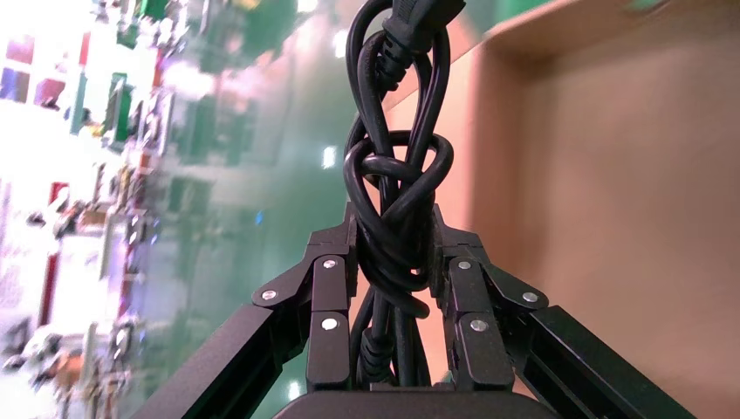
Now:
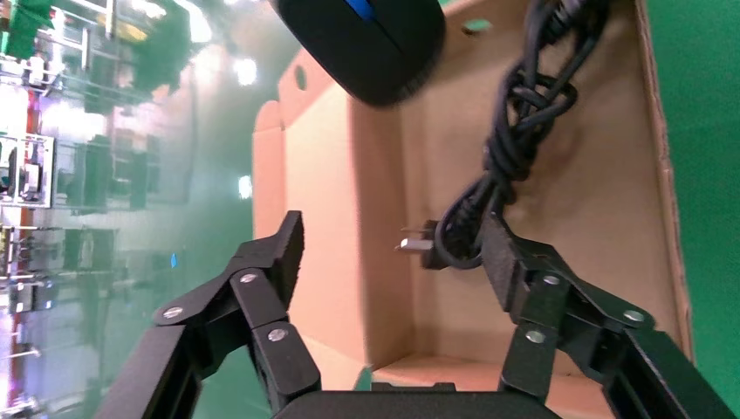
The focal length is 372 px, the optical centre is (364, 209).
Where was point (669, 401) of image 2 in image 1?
on the gripper
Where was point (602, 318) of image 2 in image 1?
on the gripper
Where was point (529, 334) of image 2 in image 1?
on the gripper
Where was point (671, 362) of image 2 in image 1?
on the gripper
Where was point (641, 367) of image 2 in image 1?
on the gripper
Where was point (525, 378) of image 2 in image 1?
on the gripper
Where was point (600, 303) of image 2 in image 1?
on the gripper
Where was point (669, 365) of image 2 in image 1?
on the gripper
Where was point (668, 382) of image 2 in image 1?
on the gripper
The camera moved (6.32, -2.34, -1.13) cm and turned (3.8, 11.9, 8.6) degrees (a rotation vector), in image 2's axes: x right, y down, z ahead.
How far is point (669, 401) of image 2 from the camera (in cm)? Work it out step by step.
Match in image 1: it moves with the camera, so can't triangulate
Depth ≈ 8.2 cm
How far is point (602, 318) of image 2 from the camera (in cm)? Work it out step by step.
Match in image 1: it moves with the camera, so can't triangulate
Depth ≈ 10.5 cm
